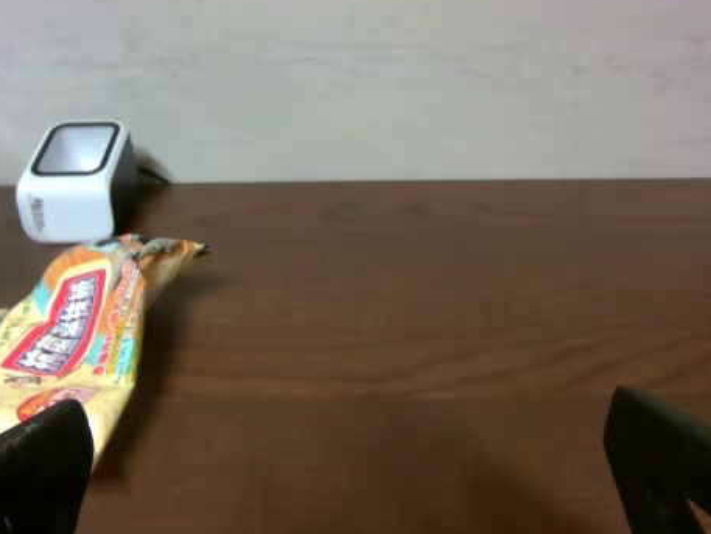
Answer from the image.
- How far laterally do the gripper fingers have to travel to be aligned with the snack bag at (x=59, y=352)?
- Left 17.0cm.
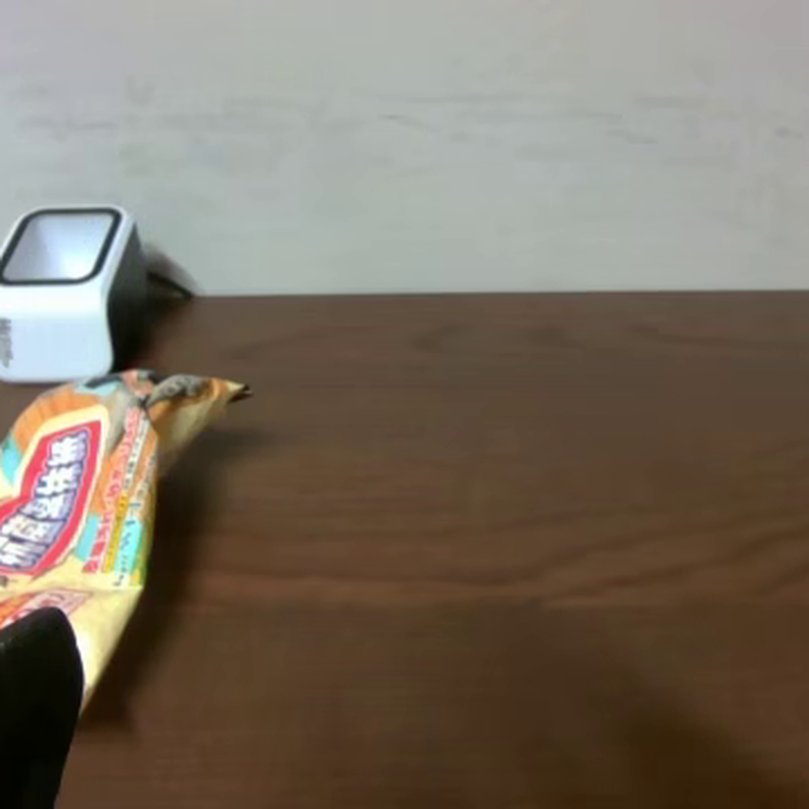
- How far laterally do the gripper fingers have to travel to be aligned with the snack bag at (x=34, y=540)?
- Left 17.0cm.
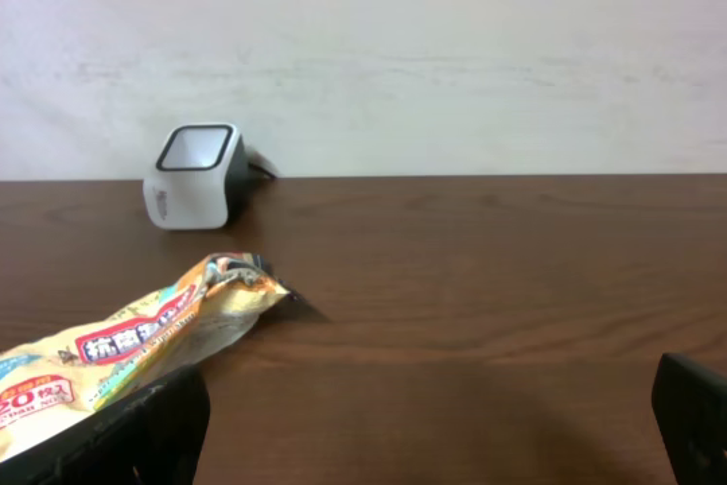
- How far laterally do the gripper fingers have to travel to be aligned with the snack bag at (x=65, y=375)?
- Left 21.7cm.
